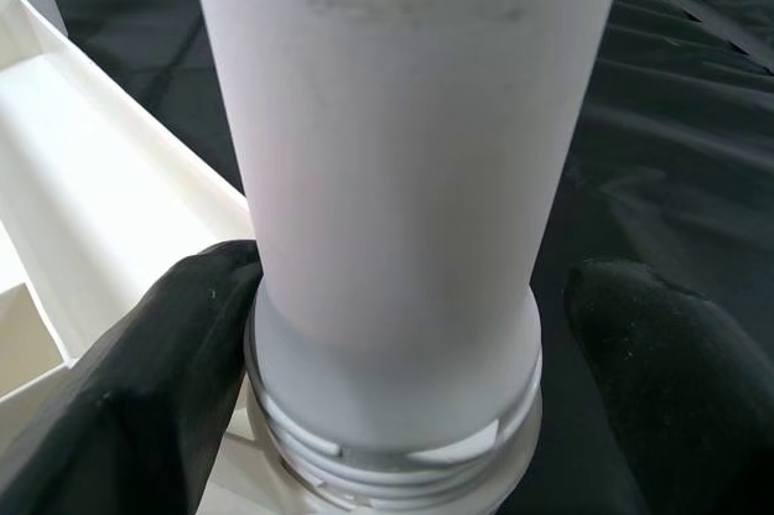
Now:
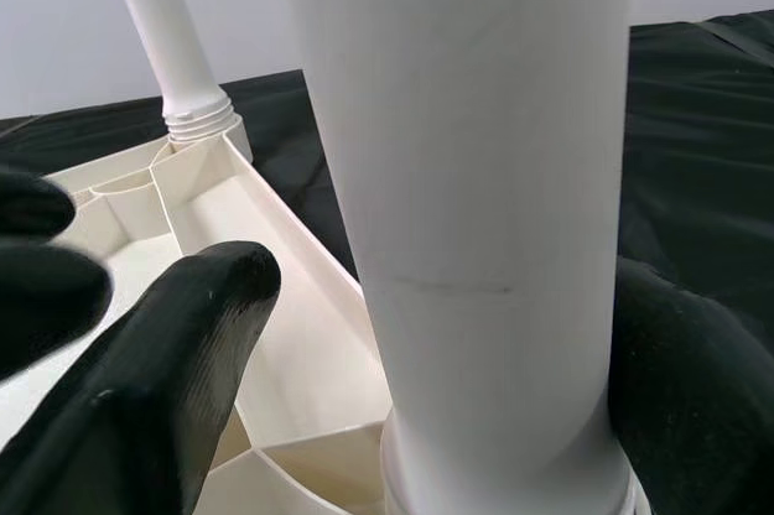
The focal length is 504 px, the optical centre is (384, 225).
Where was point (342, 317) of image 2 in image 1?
[235, 216]
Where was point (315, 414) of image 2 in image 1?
hidden
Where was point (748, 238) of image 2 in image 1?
[618, 128]
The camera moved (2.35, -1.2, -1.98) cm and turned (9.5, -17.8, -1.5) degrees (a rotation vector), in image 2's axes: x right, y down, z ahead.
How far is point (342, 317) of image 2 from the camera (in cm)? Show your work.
Same point in image 1: (235, 216)
Lens distortion: small
With the camera's turn undone = (235, 216) rotated by (-9.5, 17.8, 1.5) degrees = (395, 298)
Parallax in x = 395 - 342 = 53 px
Pixels from centre = 395 - 384 = 11 px
Depth = (focal length × move right - pixels from centre × move ahead) / parallax = (504 × 2.35 - 11 × (-1.98)) / 53 = (1184.4 - (-21.78)) / 53 = 1206.18 / 53 = 22.8 cm
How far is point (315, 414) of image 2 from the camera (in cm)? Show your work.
Same point in image 1: hidden, so can't triangulate
Estimated depth ≈ 18.8 cm
